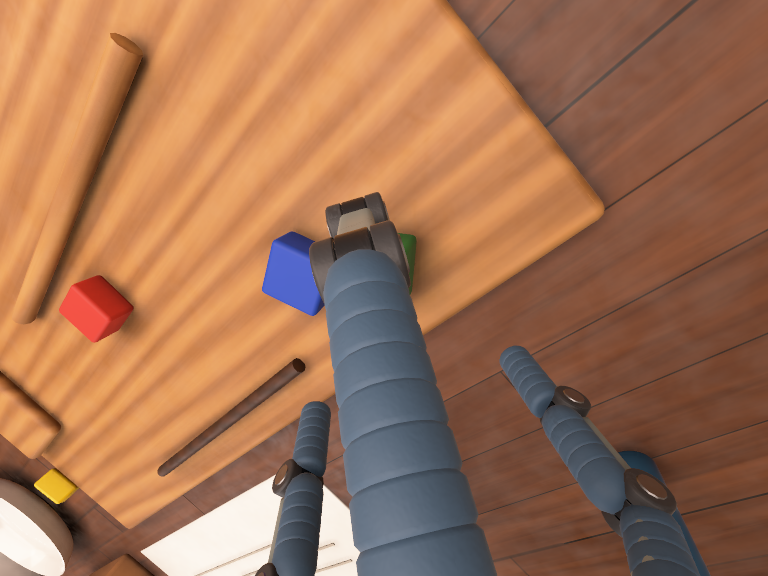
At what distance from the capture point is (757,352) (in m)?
0.364

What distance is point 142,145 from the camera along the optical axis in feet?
1.416

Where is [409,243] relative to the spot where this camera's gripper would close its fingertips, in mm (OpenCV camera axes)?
(18, -71, 183)

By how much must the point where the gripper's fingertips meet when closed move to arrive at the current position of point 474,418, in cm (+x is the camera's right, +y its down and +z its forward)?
(11.6, 15.3, 31.7)

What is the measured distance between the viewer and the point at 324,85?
35.0 centimetres

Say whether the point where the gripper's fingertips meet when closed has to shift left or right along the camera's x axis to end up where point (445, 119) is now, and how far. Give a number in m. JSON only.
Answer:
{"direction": "right", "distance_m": 0.050}

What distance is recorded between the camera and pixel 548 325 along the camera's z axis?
41.1cm

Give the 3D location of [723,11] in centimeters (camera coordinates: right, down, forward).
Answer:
(26.1, -21.3, 27.5)

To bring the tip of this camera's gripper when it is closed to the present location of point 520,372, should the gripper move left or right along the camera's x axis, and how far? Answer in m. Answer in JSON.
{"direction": "right", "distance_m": 0.057}

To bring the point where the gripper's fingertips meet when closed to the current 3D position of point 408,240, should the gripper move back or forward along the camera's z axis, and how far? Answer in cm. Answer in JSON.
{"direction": "forward", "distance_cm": 18.9}

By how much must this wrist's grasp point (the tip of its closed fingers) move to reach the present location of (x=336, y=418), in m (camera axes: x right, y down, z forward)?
(-0.083, 0.179, 0.388)

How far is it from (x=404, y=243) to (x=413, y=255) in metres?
0.028

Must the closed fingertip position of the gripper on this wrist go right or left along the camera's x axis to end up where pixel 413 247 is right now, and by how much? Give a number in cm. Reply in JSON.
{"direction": "right", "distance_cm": 2.3}

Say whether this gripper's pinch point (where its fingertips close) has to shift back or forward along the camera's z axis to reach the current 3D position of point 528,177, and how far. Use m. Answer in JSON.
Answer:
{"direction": "forward", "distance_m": 0.160}

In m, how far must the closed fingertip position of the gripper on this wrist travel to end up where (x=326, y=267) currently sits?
0.112

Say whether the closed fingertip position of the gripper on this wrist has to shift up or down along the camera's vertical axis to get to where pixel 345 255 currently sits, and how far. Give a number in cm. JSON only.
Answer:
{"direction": "up", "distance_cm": 3.2}

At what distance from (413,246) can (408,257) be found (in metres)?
0.024

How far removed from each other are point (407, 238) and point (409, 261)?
2.7 centimetres

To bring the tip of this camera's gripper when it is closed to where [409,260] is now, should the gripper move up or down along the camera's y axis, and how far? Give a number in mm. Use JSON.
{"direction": "up", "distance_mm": 54}

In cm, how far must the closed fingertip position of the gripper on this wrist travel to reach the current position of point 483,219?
22.9
